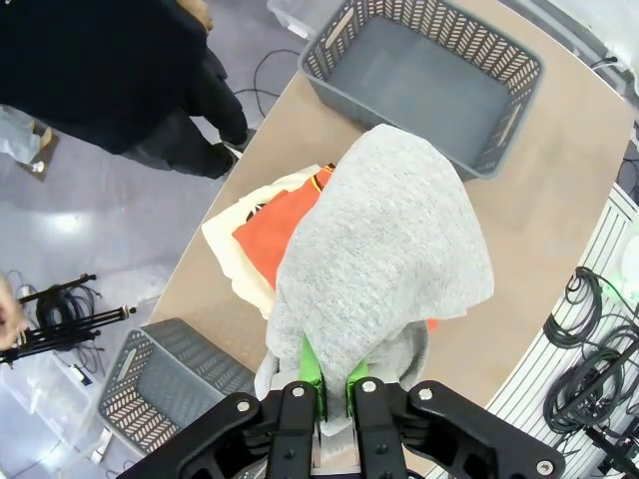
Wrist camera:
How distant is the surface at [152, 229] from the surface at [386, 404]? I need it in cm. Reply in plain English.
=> In the real scene, the surface at [386, 404] and the surface at [152, 229] are separated by 165.1 cm, point to point.
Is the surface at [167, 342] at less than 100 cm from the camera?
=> yes
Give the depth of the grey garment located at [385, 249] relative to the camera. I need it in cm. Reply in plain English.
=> The range from the camera to the grey garment located at [385, 249] is 13.2 cm.
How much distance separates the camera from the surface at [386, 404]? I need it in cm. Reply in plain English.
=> The range from the camera to the surface at [386, 404] is 9.5 cm.
